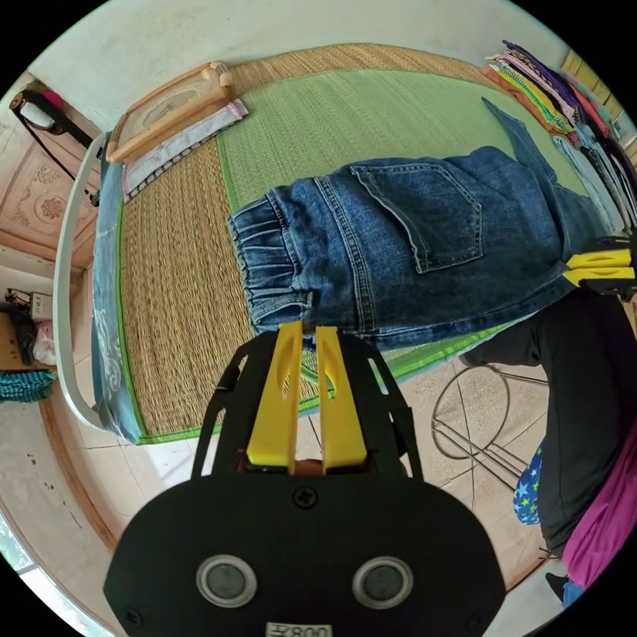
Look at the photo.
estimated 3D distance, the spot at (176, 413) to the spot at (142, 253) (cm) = 41
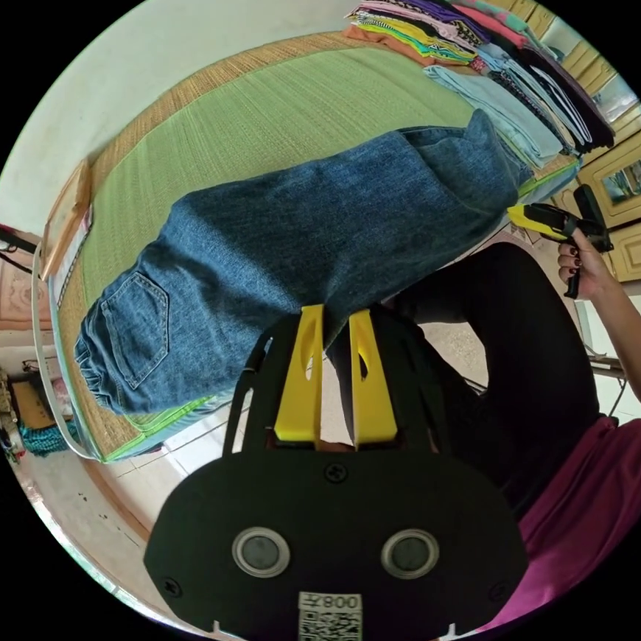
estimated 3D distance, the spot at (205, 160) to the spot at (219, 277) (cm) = 42
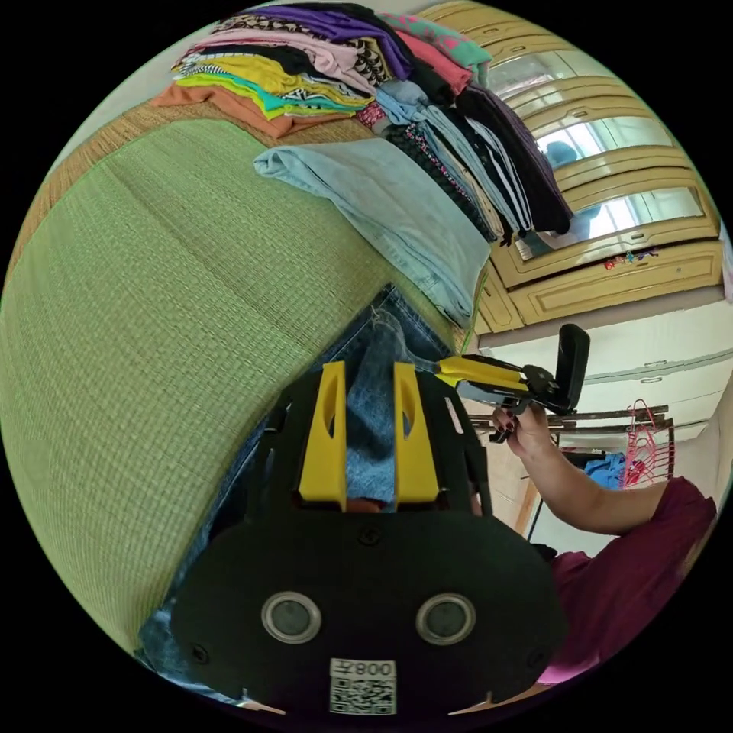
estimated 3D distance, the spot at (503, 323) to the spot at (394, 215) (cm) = 225
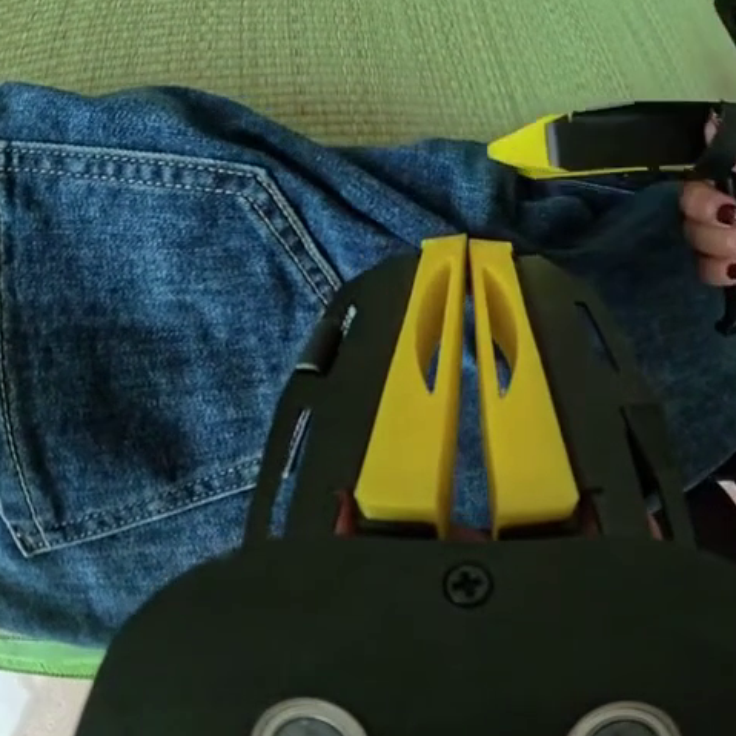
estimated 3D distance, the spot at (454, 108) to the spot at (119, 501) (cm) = 43
